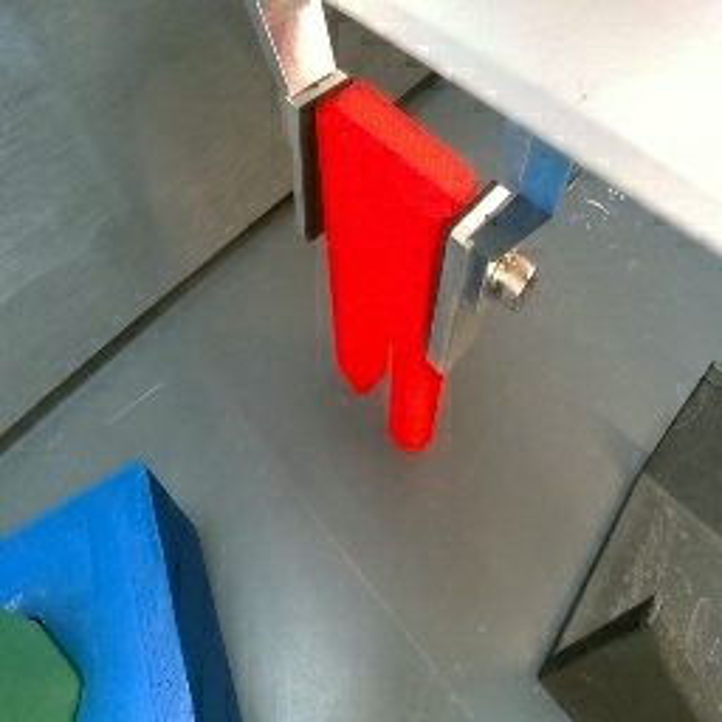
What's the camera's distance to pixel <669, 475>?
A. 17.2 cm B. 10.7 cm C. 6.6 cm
A
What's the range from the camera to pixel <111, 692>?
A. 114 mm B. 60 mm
A
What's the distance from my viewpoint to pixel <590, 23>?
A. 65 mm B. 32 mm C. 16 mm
A
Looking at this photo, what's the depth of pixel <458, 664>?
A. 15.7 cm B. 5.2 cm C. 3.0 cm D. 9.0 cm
A
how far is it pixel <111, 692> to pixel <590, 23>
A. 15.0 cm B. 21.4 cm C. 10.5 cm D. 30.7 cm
A
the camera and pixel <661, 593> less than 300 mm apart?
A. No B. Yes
B
